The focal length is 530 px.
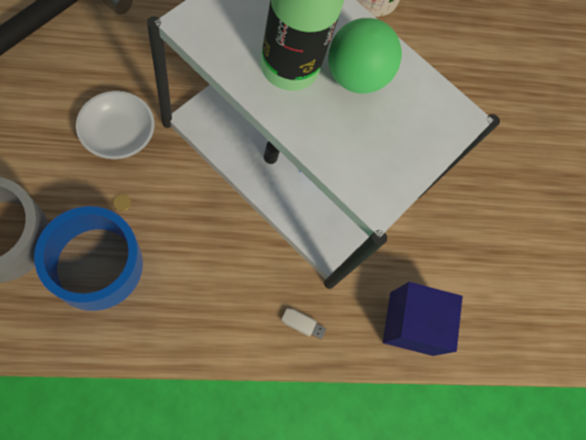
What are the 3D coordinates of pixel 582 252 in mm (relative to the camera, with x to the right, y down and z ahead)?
(332, 37, 617)

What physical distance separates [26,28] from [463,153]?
48.7cm

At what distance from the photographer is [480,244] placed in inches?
23.62

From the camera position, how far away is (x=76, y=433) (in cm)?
125.4

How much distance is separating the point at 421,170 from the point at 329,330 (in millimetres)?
204

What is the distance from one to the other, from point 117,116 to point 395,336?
1.232 ft

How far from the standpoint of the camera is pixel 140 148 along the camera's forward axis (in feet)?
1.807

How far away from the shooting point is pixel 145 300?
521 mm

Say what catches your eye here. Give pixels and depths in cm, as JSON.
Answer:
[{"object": "coin", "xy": [122, 203], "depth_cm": 54.7}, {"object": "ball", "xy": [364, 55], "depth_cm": 38.8}]

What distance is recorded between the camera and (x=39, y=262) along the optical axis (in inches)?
18.48

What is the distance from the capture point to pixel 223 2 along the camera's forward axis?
445 millimetres

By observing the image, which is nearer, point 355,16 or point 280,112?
point 280,112

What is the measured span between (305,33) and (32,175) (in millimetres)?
346

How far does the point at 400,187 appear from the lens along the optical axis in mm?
415

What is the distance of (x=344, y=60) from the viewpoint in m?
0.394

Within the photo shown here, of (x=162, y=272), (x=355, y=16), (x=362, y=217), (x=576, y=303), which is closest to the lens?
(x=362, y=217)

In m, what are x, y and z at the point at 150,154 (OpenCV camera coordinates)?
(-0.156, -0.072, 0.571)
